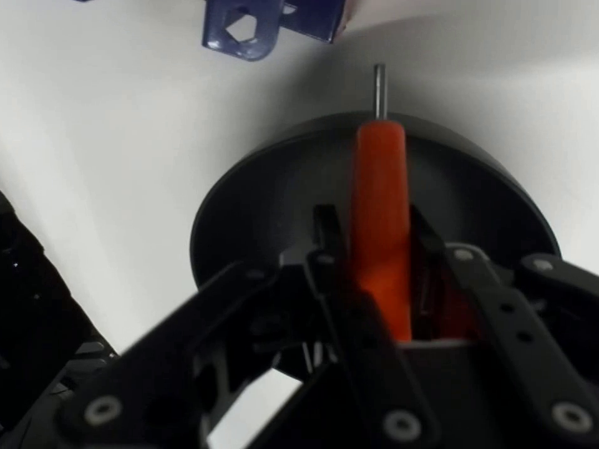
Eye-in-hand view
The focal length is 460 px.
Input: If you measured from the camera, would the spot at <197, 48> or the spot at <518, 89> be closer?
Output: the spot at <518, 89>
Input: Tell me how far into the scene the spot at <90, 270> sits, measured from the camera. Answer in inches.
Output: 15.6 inches
Input: Any idea how far the spot at <197, 48> is from the spot at <423, 45> in inches?
Output: 4.6 inches
Input: Tell me how far it is between the spot at <59, 256> and the spot at <90, 270>. Answer in inches.
Output: 1.1 inches
Input: Of the spot at <59, 256> and the spot at <544, 27>, which has the smaller depth?
Output: the spot at <544, 27>
Input: I'm trying to figure out if the spot at <423, 45> or the spot at <7, 164> is closer to the camera. Which?
Output: the spot at <423, 45>
